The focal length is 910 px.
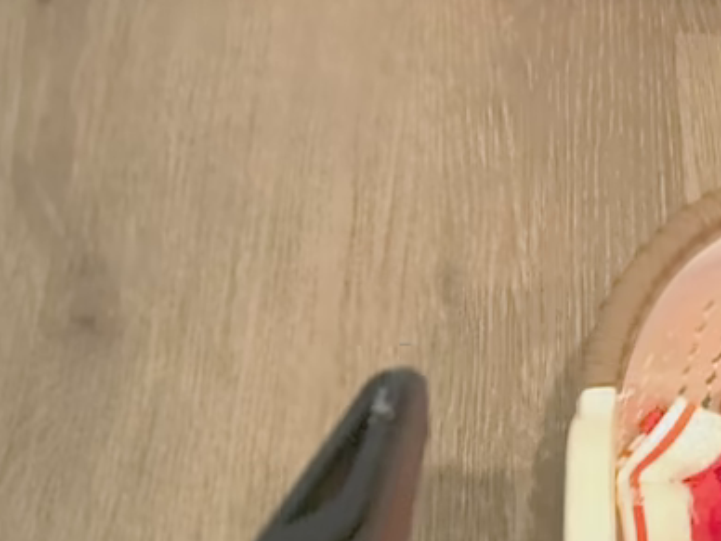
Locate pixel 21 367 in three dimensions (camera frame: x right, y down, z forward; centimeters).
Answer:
(-12.3, 3.7, 39.2)

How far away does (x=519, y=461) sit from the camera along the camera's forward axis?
0.340 metres

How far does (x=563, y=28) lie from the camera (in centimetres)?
41.5

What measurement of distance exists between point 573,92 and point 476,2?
0.064 m

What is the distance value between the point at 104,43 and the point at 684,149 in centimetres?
25.9

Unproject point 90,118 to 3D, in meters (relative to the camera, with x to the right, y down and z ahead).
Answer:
(-0.109, -0.064, 0.431)

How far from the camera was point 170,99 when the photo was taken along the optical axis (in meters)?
0.429

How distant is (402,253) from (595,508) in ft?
0.680

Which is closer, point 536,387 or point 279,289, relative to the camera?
point 536,387

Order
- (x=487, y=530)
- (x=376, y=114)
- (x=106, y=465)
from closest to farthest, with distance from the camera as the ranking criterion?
1. (x=487, y=530)
2. (x=106, y=465)
3. (x=376, y=114)

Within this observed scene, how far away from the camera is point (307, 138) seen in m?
0.412

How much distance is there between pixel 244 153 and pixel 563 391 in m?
0.170

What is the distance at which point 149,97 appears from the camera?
43.1 cm

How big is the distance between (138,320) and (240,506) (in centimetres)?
8.6

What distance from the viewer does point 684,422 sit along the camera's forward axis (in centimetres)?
27.9

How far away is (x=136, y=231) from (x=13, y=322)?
56 mm

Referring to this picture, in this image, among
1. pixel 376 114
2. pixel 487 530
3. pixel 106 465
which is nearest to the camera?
pixel 487 530

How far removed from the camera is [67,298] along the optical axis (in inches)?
15.74

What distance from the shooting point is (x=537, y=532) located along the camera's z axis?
328mm

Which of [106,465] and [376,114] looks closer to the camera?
[106,465]

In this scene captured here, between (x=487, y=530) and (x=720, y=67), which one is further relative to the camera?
(x=720, y=67)

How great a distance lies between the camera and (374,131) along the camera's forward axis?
1.340 feet

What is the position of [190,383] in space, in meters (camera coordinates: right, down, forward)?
(-0.061, 0.043, 0.376)
